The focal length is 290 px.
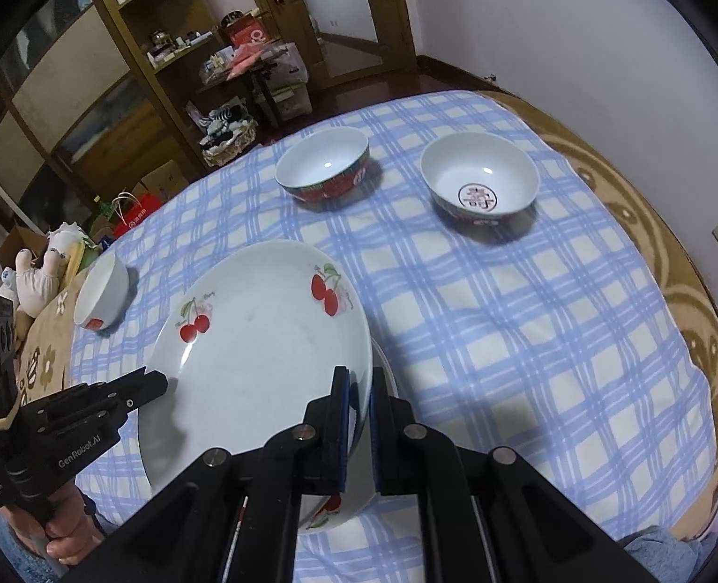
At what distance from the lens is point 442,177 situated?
27.6cm

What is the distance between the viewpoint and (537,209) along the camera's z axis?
0.819ft

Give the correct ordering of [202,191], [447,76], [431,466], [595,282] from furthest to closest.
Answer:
[447,76] > [202,191] > [595,282] > [431,466]

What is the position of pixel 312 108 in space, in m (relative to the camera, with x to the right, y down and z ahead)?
(-0.277, -1.117, 1.490)

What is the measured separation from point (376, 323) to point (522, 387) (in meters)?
0.13

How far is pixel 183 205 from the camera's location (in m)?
0.42

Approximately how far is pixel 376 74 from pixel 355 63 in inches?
6.76

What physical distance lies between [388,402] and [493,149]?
27.4 centimetres

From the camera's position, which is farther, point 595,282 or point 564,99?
point 564,99

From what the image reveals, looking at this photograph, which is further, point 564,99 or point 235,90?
point 235,90

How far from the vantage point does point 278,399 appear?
0.501 ft

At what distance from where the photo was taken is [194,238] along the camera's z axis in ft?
1.20

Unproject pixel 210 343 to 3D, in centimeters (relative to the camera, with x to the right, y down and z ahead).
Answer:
(-11.1, 3.8, 19.4)

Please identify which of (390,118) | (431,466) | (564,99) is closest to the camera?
(431,466)

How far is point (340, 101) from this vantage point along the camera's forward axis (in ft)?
4.85

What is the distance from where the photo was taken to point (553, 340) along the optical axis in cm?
18.6

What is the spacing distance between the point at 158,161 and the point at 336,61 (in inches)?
51.11

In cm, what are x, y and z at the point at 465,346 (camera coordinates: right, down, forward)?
(7.9, 4.0, 20.1)

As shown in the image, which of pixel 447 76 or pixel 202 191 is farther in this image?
pixel 447 76

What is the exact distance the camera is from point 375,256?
0.26 metres

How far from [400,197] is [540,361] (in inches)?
8.34

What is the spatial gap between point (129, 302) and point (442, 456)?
48.1 cm

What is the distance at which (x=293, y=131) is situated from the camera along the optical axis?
1337 mm
